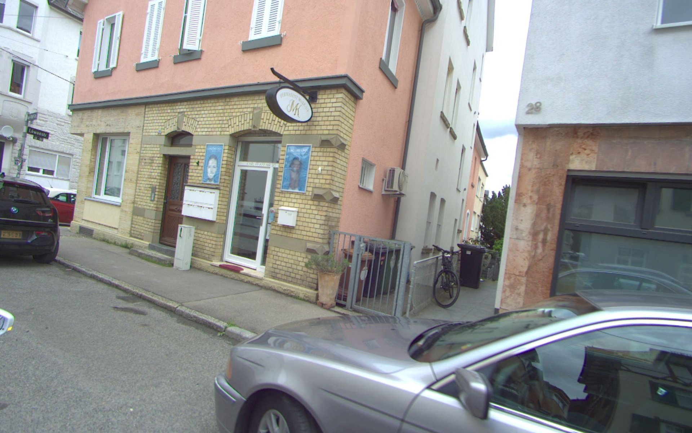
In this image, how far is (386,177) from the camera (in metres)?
8.57

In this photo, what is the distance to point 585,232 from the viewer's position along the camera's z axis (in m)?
4.37

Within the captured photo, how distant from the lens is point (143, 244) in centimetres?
919

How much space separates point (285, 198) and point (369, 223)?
7.00ft

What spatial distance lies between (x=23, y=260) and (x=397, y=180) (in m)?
7.89

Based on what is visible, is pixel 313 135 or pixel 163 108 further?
pixel 163 108

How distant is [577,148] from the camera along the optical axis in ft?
14.2

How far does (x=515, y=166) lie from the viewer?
4.86 metres

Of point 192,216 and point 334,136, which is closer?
point 334,136

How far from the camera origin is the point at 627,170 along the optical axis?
4.08m

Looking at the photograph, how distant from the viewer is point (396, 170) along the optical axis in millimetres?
8252

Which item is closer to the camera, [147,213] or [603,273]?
[603,273]

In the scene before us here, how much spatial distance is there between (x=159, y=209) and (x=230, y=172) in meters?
2.68

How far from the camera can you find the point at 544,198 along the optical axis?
448 centimetres

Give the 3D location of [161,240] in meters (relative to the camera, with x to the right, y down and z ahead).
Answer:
(-4.84, 0.36, 9.23)

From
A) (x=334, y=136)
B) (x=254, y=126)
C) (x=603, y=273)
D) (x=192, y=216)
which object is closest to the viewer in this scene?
(x=603, y=273)

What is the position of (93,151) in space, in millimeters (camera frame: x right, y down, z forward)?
(-8043, -2270, 11277)

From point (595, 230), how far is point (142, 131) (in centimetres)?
1039

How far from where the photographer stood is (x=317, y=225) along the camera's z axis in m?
6.36

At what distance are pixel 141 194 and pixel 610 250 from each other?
10.3 m

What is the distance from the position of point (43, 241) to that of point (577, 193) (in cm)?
876

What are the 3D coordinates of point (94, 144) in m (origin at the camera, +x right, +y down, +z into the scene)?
(-8.01, -2.48, 11.27)

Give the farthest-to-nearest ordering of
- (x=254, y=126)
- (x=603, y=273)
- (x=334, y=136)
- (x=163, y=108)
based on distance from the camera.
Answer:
(x=163, y=108), (x=254, y=126), (x=334, y=136), (x=603, y=273)
